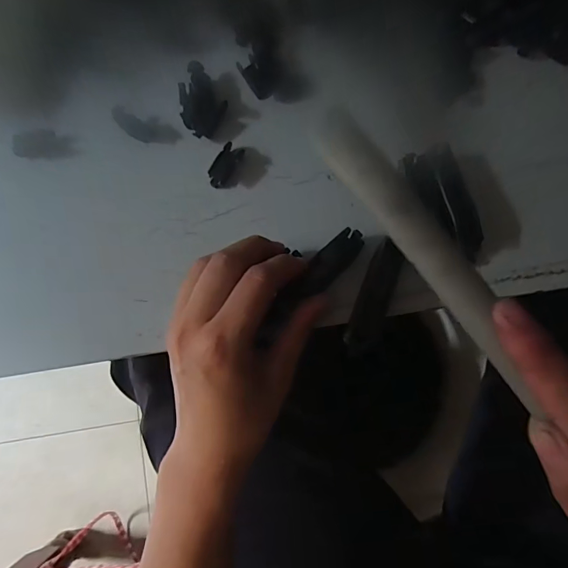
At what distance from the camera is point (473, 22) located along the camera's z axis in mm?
278

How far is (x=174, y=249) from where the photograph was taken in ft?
0.885

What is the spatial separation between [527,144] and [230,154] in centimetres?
19.0

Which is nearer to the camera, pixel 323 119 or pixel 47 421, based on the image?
pixel 323 119

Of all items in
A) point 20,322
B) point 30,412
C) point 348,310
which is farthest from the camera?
point 30,412

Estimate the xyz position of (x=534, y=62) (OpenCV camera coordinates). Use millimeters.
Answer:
(167, -147, 281)

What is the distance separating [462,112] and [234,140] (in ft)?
0.489

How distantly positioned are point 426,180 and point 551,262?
9.3 cm

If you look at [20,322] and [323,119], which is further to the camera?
[20,322]

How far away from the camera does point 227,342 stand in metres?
0.198

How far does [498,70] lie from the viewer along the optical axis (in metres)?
0.280

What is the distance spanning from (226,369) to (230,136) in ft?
0.518

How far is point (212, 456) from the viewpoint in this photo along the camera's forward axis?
0.710 feet

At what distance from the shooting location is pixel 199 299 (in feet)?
0.693

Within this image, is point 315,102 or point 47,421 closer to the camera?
point 315,102

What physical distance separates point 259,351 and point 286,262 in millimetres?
50

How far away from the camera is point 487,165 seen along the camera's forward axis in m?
0.267

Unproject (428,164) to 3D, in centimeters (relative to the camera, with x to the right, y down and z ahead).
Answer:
(8.8, -7.3, 25.8)

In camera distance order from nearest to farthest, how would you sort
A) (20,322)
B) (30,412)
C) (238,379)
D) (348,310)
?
(238,379) < (348,310) < (20,322) < (30,412)

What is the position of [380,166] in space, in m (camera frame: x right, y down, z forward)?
(0.036, -0.043, 0.156)

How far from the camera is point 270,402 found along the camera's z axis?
0.225 m

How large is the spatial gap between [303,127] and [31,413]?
0.791 metres

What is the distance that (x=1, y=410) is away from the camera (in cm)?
78.0
